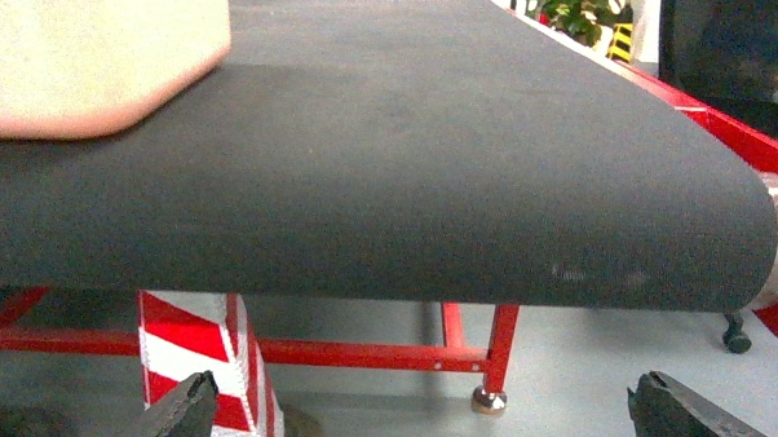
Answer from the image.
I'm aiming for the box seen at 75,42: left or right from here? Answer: Left
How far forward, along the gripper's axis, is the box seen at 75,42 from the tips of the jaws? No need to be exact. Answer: 24 centimetres
